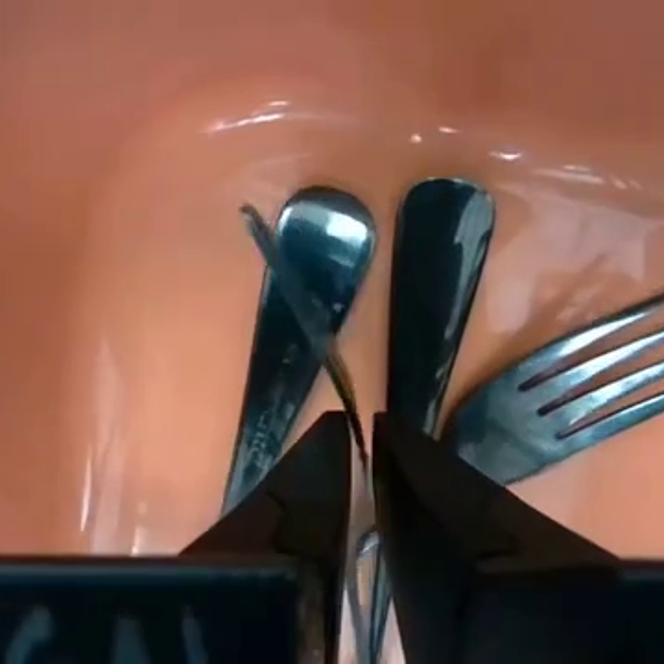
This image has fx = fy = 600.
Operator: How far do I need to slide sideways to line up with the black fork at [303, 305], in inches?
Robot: 0.4 inches to the left
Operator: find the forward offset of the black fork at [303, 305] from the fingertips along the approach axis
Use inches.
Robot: 0.8 inches
